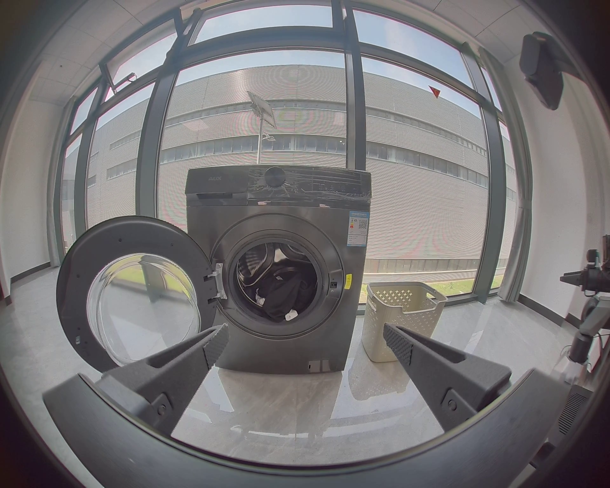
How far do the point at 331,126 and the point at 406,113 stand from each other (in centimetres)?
57.0

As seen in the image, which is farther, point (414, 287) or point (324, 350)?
point (414, 287)

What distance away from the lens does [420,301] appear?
0.807 metres

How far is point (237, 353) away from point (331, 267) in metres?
0.520

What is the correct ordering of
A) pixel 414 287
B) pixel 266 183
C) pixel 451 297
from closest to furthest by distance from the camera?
1. pixel 266 183
2. pixel 414 287
3. pixel 451 297

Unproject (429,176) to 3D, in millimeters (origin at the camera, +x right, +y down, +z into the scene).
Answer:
(902, -480, 959)

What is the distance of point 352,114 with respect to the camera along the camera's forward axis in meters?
0.812

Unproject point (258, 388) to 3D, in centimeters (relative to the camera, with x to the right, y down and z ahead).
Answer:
(-18.8, 60.2, 53.5)

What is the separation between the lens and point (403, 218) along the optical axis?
100.3 cm

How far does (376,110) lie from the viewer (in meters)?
0.856

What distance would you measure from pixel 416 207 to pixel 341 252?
0.861 m

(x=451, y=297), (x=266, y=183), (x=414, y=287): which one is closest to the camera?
(x=266, y=183)

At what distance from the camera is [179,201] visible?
1017mm

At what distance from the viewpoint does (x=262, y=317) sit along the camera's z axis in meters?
0.548

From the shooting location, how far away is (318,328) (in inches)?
22.19

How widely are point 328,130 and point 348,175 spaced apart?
0.712 meters

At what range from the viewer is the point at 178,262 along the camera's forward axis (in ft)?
1.215

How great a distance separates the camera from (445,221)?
102.0 centimetres

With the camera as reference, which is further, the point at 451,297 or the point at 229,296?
the point at 451,297

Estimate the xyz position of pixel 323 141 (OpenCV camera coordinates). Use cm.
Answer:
(12.6, -65.5, 95.8)

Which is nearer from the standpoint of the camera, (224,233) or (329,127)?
(224,233)

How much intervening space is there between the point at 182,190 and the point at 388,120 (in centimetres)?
150.9

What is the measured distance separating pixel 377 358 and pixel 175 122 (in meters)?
2.052
